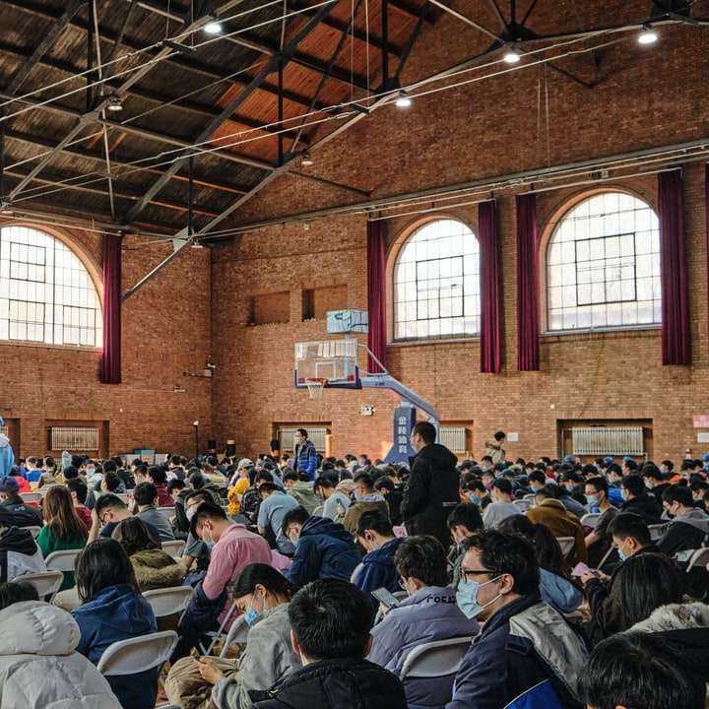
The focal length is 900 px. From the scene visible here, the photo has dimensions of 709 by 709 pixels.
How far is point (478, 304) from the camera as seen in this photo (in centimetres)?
2086

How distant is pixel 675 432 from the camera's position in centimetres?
1789

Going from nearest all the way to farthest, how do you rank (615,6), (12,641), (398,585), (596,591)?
(12,641), (596,591), (398,585), (615,6)

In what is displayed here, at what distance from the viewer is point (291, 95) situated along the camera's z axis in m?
20.8

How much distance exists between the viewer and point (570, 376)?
63.5 feet

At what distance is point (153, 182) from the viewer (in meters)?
22.4

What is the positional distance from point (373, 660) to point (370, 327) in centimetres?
1838

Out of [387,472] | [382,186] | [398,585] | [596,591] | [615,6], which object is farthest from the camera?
[382,186]

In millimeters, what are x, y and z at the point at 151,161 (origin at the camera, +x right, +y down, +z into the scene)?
(-4833, -4599, 21328)

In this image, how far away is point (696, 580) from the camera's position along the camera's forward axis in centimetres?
648

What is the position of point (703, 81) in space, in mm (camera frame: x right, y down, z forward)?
(6875, -5382, 17672)

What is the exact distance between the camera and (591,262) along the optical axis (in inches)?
758

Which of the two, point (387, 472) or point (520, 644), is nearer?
point (520, 644)

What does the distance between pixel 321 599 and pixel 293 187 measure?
21.6 meters

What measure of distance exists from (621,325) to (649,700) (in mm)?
17853

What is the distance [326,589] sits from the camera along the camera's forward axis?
8.52 feet

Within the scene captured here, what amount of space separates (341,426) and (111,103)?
33.6ft

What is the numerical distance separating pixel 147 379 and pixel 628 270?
12.4 metres

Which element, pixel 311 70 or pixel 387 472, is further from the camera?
pixel 311 70

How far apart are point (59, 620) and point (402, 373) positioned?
19.3 m

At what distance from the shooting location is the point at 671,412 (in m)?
18.0

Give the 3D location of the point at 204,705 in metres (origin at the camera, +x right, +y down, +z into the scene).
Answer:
(-0.58, 1.35, 3.44)
